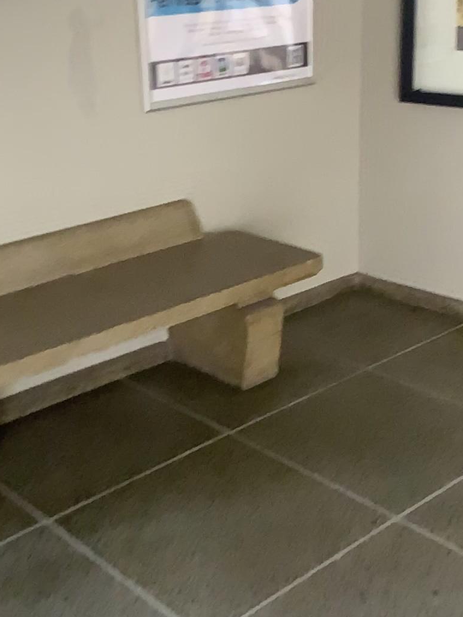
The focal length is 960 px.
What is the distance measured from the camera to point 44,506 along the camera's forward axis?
9.03 ft

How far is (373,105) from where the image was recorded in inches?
162

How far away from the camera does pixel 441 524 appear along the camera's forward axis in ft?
8.60

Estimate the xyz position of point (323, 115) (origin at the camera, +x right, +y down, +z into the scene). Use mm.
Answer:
(389, -816, 4008)

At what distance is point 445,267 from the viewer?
404 cm

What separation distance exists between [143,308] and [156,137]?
2.63ft

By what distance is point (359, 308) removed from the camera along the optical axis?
4130 millimetres

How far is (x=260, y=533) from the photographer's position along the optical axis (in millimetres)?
2614

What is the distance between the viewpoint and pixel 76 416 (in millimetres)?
3237

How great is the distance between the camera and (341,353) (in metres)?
3.70

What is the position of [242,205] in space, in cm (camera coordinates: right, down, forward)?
(5, -42, 387)

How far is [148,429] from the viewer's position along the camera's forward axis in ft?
10.3

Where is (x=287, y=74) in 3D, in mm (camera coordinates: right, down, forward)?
(226, -941, 3812)
